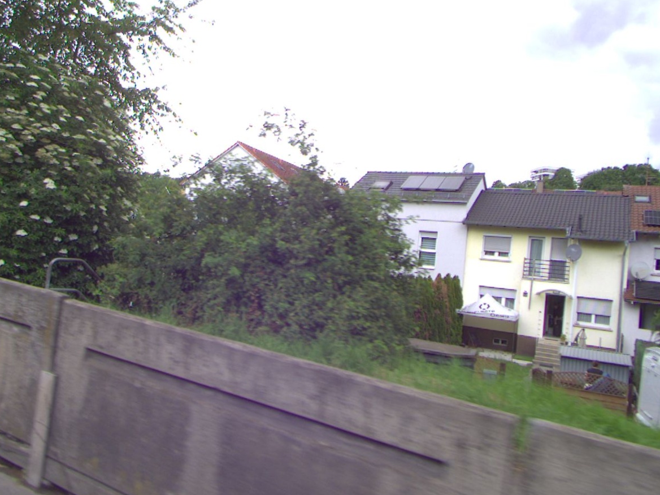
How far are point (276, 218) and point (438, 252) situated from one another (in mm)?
26530

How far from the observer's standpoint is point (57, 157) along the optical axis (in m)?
8.49

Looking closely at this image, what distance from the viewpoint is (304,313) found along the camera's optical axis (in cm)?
593

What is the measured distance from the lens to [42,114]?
8.26 m

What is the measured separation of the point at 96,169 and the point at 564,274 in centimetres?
2697

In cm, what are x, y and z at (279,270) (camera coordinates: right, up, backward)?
(-60, -25, -646)

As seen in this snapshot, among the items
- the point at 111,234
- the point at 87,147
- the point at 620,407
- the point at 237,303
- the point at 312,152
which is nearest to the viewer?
the point at 237,303

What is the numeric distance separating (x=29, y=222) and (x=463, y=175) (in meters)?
30.9

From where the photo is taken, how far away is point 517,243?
3122cm

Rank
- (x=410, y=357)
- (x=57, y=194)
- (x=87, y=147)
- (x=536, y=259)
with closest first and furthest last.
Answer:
1. (x=410, y=357)
2. (x=57, y=194)
3. (x=87, y=147)
4. (x=536, y=259)

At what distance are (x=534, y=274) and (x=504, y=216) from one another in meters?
3.62

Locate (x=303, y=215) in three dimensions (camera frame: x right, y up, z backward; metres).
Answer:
(-0.31, 0.36, -6.30)

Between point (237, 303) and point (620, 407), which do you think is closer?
point (237, 303)

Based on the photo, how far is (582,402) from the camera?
52.3 feet

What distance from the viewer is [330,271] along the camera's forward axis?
21.1 feet

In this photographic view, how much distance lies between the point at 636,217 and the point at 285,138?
92.9ft

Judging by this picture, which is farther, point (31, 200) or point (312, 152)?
point (31, 200)

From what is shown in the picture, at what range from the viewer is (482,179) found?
35098 mm

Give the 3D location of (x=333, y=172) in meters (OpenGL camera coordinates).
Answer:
(0.03, 0.85, -6.52)

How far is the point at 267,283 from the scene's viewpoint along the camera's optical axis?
6.40 m

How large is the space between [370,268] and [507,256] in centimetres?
2677

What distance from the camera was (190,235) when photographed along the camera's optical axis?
803 centimetres

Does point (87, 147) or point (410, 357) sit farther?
point (87, 147)
